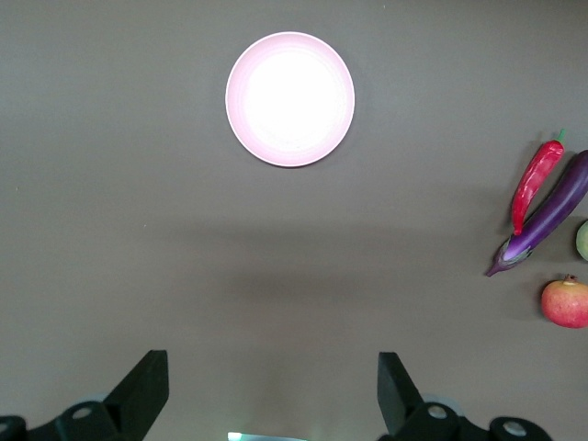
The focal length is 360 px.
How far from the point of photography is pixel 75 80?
56.2cm

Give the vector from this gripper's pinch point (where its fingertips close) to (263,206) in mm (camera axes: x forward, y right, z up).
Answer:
(434, -46, 93)

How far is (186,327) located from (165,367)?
1.746ft

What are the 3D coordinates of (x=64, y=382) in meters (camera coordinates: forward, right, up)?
(0.673, -0.443, -0.302)

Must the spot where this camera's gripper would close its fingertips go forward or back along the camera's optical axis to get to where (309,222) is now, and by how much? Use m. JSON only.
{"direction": "forward", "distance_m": 0.439}

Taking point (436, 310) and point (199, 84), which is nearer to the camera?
point (199, 84)

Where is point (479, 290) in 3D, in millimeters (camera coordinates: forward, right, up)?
(623, 321, -117)

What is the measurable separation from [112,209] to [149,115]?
0.173 meters

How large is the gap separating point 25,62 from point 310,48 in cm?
45.0

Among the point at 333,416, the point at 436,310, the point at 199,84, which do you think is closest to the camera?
the point at 199,84

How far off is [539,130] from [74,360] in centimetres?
91.0

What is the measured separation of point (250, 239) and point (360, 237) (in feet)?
0.617

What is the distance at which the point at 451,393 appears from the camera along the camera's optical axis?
664mm

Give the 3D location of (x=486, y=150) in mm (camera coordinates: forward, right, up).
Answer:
(575, 308, 121)

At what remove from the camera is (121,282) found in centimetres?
63.0

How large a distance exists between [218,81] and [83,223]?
1.102ft

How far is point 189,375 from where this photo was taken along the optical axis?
66.5 centimetres

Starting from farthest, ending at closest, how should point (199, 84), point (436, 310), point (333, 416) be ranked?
1. point (333, 416)
2. point (436, 310)
3. point (199, 84)

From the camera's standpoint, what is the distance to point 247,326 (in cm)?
64.3

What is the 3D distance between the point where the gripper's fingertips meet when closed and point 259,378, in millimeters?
551

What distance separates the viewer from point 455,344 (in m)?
0.644

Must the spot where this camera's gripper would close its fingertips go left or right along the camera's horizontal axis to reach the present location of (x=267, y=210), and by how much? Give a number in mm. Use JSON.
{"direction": "left", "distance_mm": 38}

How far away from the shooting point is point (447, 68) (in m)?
0.550

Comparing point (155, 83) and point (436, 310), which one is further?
point (436, 310)

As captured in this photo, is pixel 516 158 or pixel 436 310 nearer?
pixel 516 158

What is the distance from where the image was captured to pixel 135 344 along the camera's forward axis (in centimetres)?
65.4

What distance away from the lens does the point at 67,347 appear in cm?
65.8
